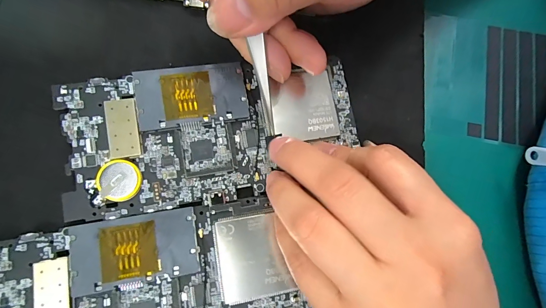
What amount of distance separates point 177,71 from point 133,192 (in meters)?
0.067

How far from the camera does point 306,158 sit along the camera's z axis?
0.136 m

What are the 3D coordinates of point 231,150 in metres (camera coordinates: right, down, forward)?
(-0.023, -0.002, 0.163)

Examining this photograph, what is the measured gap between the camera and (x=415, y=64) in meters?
0.198

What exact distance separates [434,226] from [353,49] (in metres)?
0.120

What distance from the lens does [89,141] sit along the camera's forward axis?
150 mm

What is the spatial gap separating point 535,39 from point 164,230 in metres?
0.292

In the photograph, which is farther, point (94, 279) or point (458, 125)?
point (458, 125)

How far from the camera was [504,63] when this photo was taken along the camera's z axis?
226 mm

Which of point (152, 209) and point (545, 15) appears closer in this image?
point (152, 209)

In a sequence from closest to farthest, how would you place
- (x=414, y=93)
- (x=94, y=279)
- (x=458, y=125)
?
(x=94, y=279)
(x=414, y=93)
(x=458, y=125)

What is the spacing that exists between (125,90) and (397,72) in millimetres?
164

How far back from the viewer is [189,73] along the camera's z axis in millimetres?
161

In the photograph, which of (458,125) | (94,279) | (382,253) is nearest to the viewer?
(382,253)

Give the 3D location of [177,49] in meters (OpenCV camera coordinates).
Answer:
(-0.055, -0.061, 0.174)

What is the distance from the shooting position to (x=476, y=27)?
22.9cm

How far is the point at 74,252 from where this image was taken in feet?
0.459

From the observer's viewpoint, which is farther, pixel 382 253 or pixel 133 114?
pixel 133 114

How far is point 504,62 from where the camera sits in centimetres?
22.5

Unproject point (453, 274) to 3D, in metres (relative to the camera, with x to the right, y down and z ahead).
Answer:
(0.065, 0.043, 0.109)

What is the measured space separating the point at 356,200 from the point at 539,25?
236 millimetres

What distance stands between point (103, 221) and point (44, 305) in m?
0.041

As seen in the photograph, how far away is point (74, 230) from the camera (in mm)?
143
